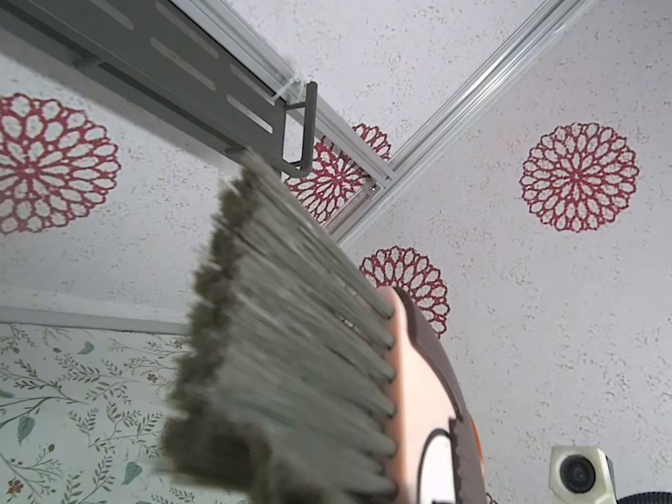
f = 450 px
(1) how far the surface at (471, 125) from the surface at (192, 197)
Tell me briefly.
Solution: Roughly 467 mm.
(2) Guess how far the surface at (471, 125) is from the lens. Tell me briefly.
Solution: Its depth is about 778 mm.
(3) What is the distance between the camera and the surface at (66, 359)? Tell me briefly.
Solution: Approximately 599 mm.
(4) Tell me whether the surface at (600, 315) is closer to the camera than the surface at (469, 175). True or false?
Solution: true
(5) Tell me the distance from the camera to the surface at (21, 17). Tell me briefly.
Solution: The surface at (21, 17) sits about 320 mm away.
(6) the depth at the surface at (192, 197)? Tell me briefly.
Solution: The camera is 659 mm from the surface at (192, 197).
(7) Could you estimate how far the surface at (635, 74) is from the camera? Tell me briefly.
Solution: The camera is 658 mm from the surface at (635, 74).
